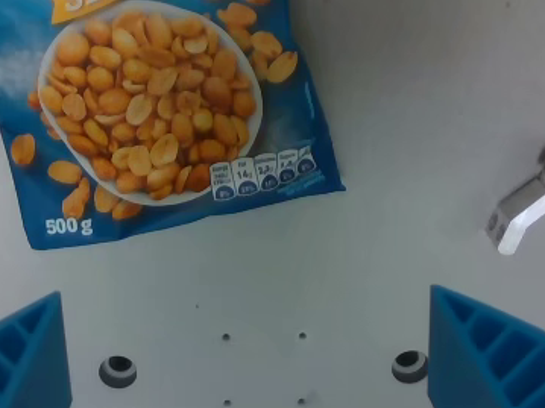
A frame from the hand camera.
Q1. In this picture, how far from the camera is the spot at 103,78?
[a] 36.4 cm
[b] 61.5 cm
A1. [a] 36.4 cm

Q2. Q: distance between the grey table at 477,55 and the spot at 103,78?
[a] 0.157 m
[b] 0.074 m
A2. [a] 0.157 m

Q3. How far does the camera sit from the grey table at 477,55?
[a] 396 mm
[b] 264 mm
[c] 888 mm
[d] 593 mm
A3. [a] 396 mm

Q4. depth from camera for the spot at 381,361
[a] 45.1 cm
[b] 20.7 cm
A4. [a] 45.1 cm

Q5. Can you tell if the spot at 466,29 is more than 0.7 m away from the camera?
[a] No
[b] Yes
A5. [a] No

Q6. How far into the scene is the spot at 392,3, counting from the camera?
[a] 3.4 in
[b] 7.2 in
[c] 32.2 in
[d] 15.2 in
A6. [d] 15.2 in

